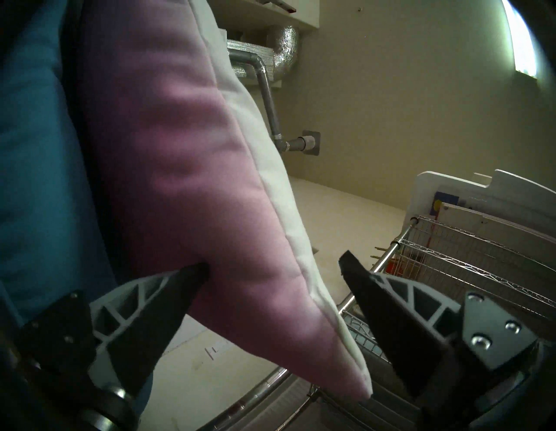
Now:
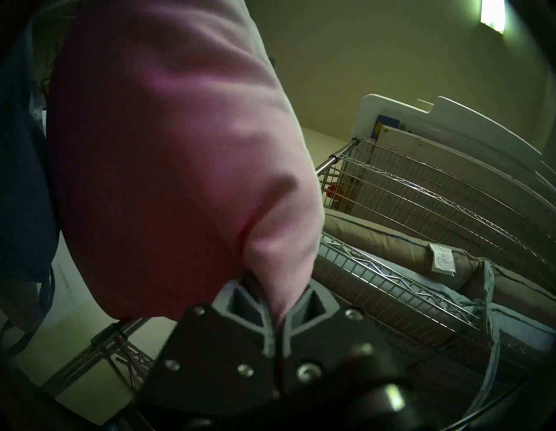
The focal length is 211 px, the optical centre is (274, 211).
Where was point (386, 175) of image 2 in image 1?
[451, 262]
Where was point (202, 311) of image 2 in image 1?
on the gripper
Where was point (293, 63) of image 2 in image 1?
[339, 136]
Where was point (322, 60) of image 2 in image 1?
[368, 131]
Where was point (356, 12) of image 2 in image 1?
[397, 82]
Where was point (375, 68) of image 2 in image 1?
[421, 135]
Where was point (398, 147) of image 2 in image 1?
[460, 225]
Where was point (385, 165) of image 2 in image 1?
[448, 244]
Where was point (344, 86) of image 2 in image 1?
[391, 154]
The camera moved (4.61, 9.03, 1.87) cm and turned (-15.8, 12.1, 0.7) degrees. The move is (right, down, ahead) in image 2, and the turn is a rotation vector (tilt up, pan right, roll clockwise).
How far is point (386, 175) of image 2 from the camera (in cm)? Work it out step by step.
Match in image 1: (451, 262)
Lens distortion: too large to triangulate
Estimated depth ≈ 64.0 cm
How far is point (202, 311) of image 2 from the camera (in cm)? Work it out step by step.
Match in image 1: it moves with the camera, so can't triangulate
Estimated depth ≈ 7.7 cm
